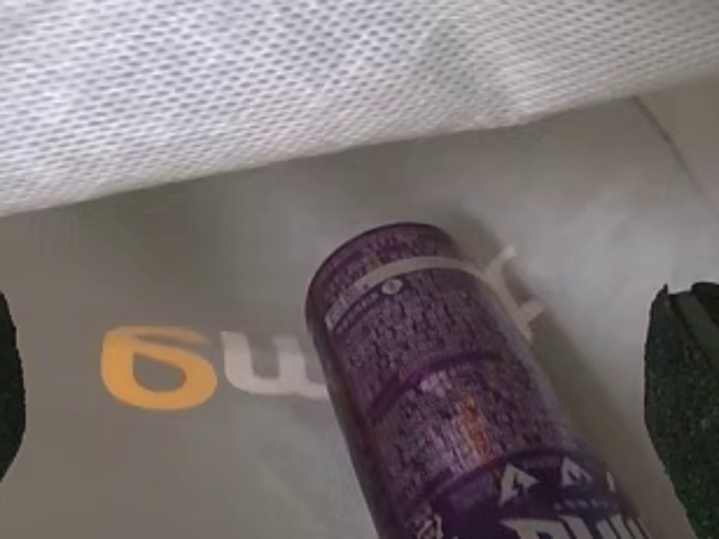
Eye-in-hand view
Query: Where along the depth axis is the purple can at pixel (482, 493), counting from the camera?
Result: ~19.9 cm.
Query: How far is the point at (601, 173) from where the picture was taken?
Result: ~33.2 cm.
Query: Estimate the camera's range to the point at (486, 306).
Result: ~25.4 cm.
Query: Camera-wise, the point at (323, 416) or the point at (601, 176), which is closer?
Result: The point at (323, 416).
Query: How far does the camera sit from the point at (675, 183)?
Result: ~31.9 cm.
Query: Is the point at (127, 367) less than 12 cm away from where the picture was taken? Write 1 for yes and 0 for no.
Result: 0
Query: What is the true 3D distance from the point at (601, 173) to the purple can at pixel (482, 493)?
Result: ~16.8 cm.
